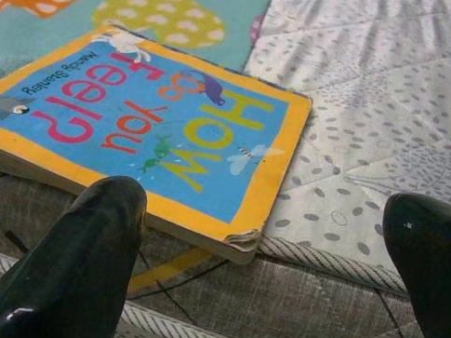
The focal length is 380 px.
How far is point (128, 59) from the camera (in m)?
0.293
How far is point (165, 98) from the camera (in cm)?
26.7
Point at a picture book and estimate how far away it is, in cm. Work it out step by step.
Pixel: (132, 133)
Opposite edges: (9, 75), (280, 184)
Apparent span = √((280 − 9)² + (184 − 75)²) = 292 px
Real span ≈ 19.0 cm
Distance from the camera = focal length × real span ÷ apparent span = 380 × 19.0 ÷ 292 = 24.7 cm
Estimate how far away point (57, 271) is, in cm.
6.0
